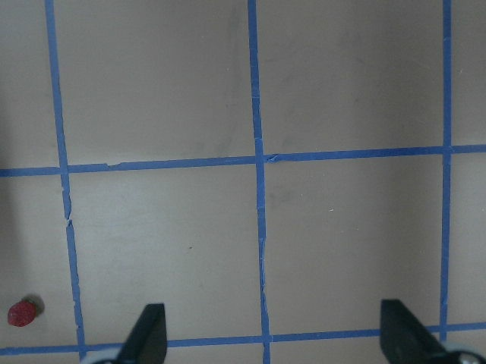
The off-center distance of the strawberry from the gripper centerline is 29.1 cm left.
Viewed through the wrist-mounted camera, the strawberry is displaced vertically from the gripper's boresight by 13.3 cm down.
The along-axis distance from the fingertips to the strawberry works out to 26.3 cm.
